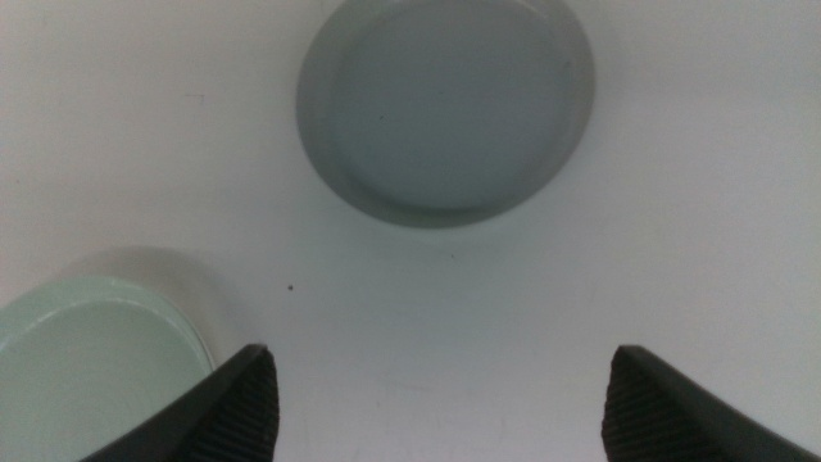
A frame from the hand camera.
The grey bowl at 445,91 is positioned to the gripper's right.
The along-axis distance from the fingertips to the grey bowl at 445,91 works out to 0.285 m.
